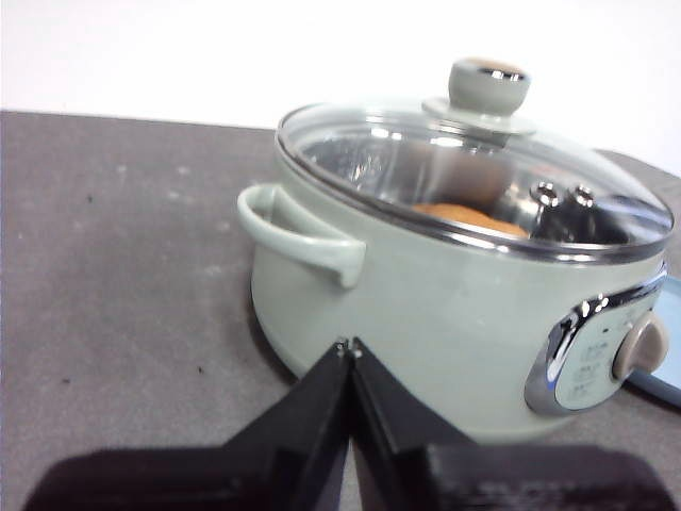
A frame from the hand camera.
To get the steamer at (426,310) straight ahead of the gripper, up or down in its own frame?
down
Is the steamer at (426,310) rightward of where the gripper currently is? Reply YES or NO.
YES
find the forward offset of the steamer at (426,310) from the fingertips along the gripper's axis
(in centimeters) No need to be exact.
8
